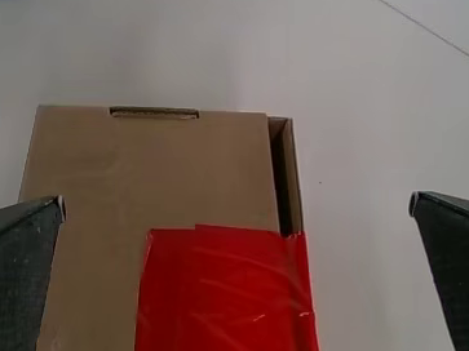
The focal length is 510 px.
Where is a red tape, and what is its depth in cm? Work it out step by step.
Location: (224, 307)
Edges: (140, 297), (312, 311)
Span in pixels = √((312 - 140)² + (311 - 297)²) = 173 px
Actual span ≈ 5.0 cm
Depth = focal length × actual span / span in pixels = 510 × 5.0 / 173 = 14.7 cm
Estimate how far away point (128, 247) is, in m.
0.152
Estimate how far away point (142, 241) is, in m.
0.154
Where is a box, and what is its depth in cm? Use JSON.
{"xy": [132, 169], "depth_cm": 16.8}
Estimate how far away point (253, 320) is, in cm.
14.4
